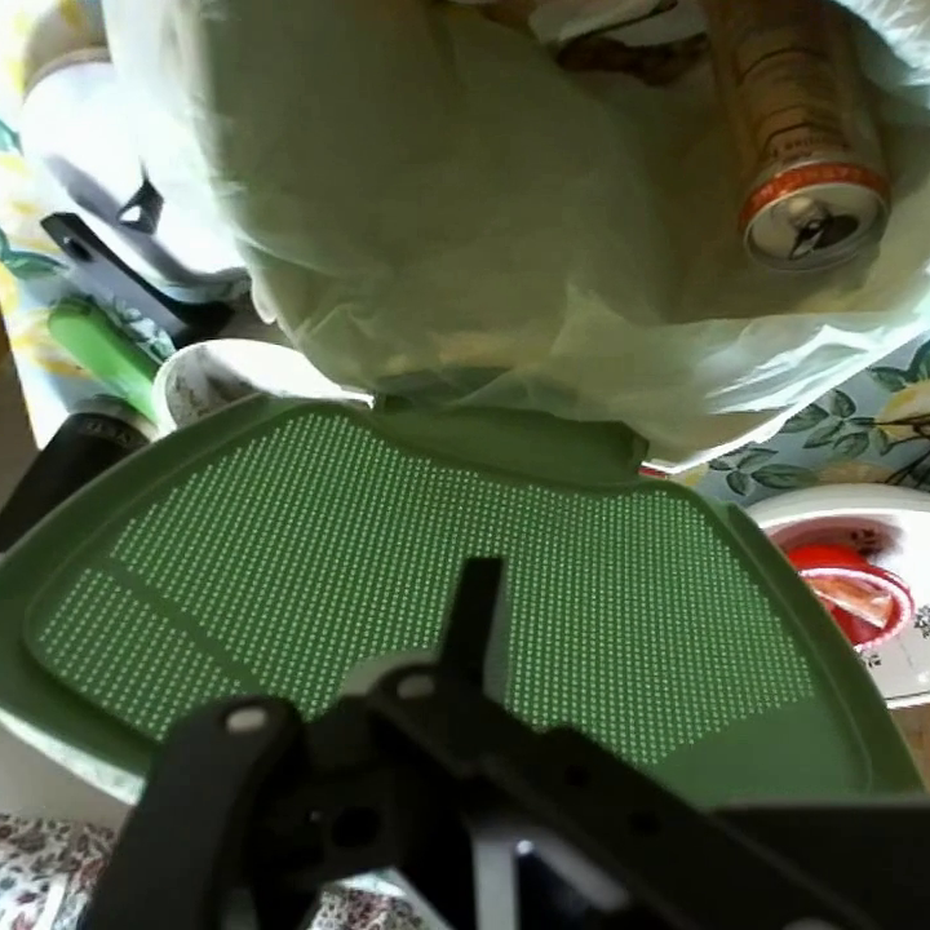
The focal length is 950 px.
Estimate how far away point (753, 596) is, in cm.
36.9
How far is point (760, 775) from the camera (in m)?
0.310
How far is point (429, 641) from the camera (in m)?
0.313
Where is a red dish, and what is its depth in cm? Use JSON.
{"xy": [860, 592], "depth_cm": 78.9}
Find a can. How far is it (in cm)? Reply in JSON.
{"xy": [785, 53], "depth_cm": 35.8}
